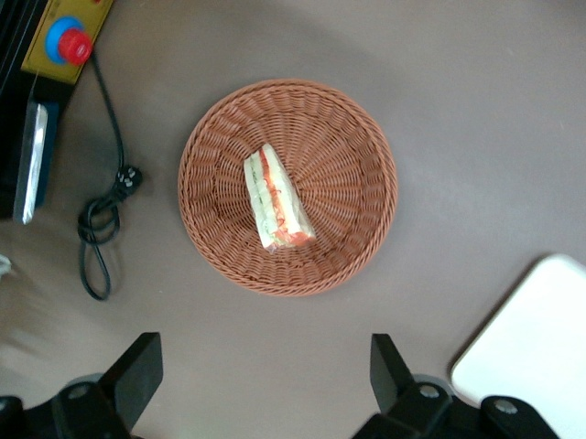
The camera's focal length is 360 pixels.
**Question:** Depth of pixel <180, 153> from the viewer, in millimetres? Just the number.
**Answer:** 523

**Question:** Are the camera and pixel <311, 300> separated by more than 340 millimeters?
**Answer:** yes

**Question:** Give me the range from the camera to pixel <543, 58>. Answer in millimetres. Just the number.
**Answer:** 483

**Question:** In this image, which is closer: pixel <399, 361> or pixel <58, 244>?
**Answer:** pixel <399, 361>

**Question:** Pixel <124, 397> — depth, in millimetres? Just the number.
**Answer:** 115

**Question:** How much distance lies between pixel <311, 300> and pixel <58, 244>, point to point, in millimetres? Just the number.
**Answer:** 411

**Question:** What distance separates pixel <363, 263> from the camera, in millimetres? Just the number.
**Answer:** 490

